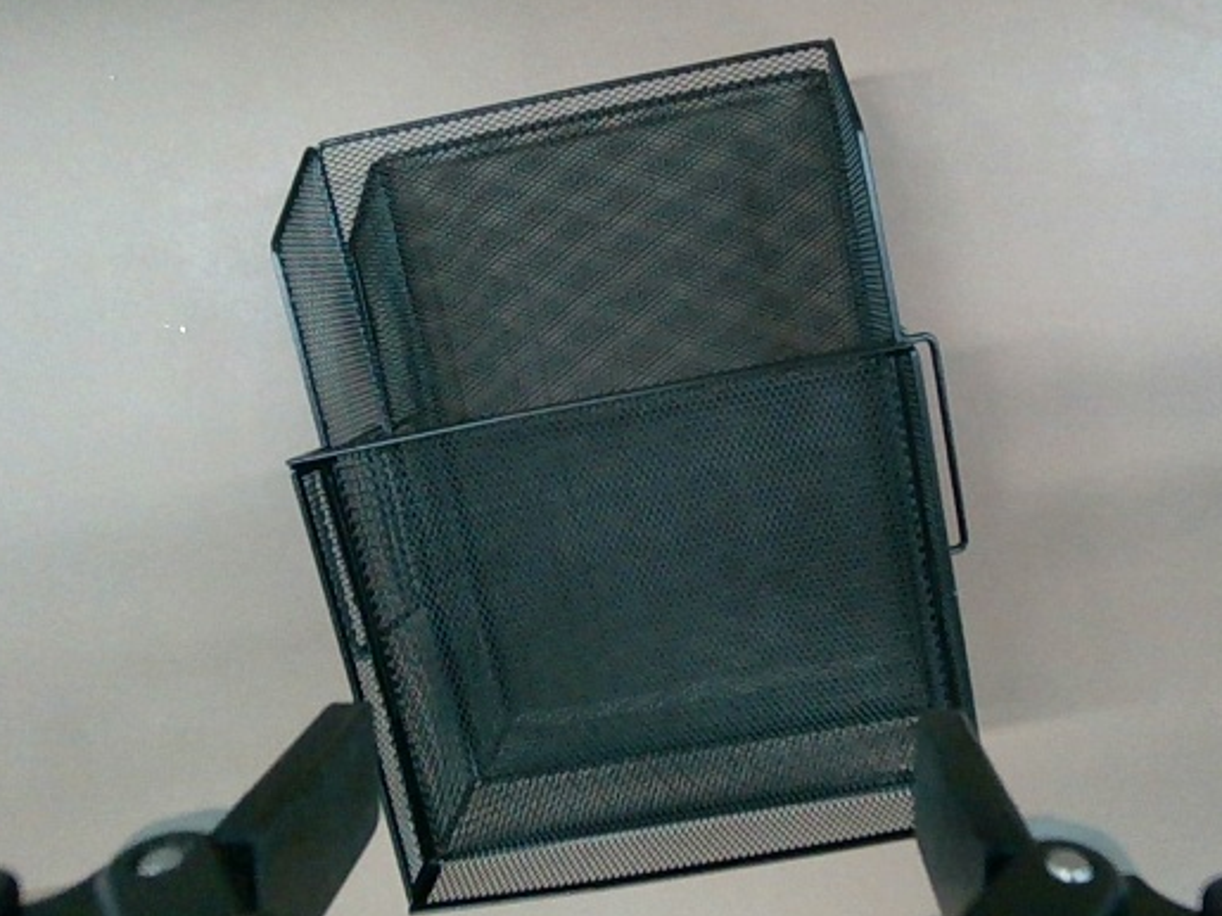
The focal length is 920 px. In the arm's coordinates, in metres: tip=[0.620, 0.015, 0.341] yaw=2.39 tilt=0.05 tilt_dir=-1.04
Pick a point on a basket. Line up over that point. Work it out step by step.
Basket: pixel (622, 487)
Where the gripper would land: (718, 443)
Error right in the picture ≈ -0.052 m
Error up in the picture ≈ -0.024 m
Picture right, in the arm's axes = (cos(yaw), sin(yaw)) = (cos(2.39), sin(2.39)) = (-0.731, 0.683)
Picture up, in the arm's axes = (-sin(yaw), cos(yaw)) = (-0.683, -0.731)
Move = error right × picture right + error up × picture up = -0.052 × (-0.731, 0.683) + (-0.024) × (-0.683, -0.731) = (0.054, -0.018) m
Target = tip + move = (0.620, 0.015) + (0.054, -0.018) = (0.674, -0.003) m
Distance to move = √(0.054² + (-0.018)²) = 0.057 m
Lined up to begin with (within 0.02 m)? 0.057 ≥ 0.02, so no
